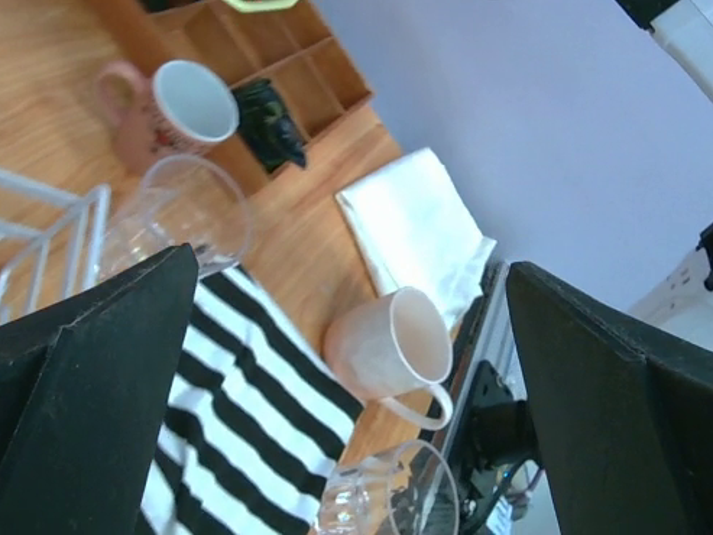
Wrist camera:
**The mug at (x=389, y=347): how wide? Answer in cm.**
Probably around 10.3 cm.

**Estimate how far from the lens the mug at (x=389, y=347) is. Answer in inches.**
18.5 in, roughly.

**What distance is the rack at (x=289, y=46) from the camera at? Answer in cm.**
It's 62.3 cm away.

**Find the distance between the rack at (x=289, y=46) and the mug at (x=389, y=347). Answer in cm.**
Roughly 34.2 cm in a straight line.

